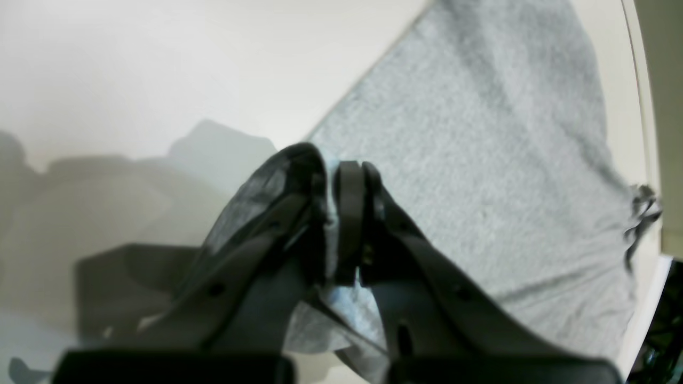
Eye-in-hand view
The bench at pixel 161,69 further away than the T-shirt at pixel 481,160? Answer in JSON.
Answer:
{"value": false}
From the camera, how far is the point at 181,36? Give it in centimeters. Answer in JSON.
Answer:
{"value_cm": 12.0}
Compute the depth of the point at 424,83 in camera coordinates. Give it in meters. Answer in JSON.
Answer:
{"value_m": 0.192}
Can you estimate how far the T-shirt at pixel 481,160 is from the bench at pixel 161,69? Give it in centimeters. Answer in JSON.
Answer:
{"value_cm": 22.0}
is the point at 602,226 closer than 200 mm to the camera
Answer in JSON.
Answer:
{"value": false}
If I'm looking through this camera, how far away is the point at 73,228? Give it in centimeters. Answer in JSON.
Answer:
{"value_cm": 10.9}
